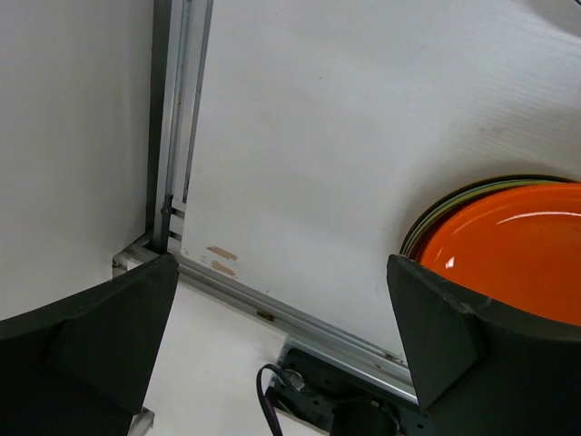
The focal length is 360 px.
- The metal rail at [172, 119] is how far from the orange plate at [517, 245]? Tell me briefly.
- About 309 mm.
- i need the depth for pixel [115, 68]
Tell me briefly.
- Estimated at 297 mm.
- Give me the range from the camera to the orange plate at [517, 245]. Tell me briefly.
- The orange plate at [517, 245] sits about 232 mm away.
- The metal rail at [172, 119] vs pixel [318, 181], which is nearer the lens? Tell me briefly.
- The closer one is pixel [318, 181].
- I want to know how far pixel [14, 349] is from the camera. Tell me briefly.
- Close to 65 mm.
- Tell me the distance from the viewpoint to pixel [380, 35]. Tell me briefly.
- About 218 mm.
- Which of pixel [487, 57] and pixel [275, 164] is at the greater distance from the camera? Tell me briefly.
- That's pixel [275, 164].
